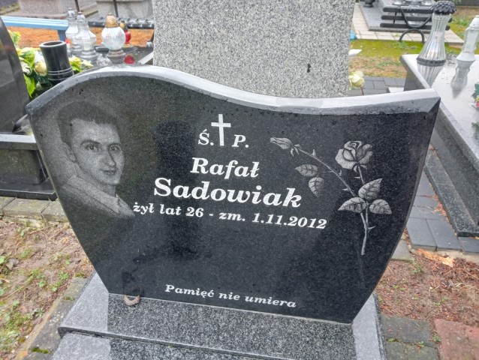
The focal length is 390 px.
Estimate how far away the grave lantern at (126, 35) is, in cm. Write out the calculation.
Opposite edges: (123, 20), (129, 47)
Physical size: about 23.8 cm
Apparent size = sqrt((129 - 123)^2 + (47 - 20)^2) = 28 px
Distance from the camera = focal length * physical size / apparent size = 390 * 23.8 / 28 = 331.5 cm
